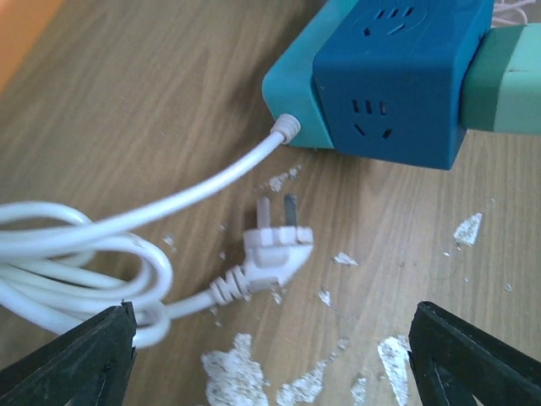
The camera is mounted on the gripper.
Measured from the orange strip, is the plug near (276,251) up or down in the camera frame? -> Down
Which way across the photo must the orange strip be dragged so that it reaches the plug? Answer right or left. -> Right
